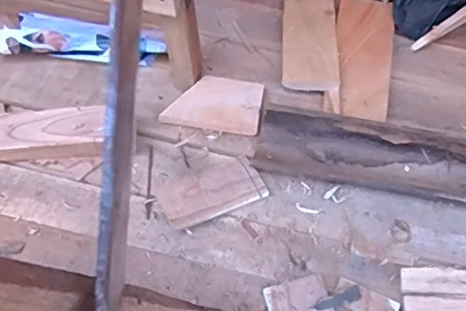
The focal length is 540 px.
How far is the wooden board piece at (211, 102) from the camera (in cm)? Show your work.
Endpoints: (159, 114), (258, 130)
Physical size ≈ 14.7 cm
Size in pixels = √((258 - 159)² + (130 - 114)²) = 100 px
Distance from the camera = focal length × physical size / size in pixels = 540 × 14.7 / 100 = 79.4 cm
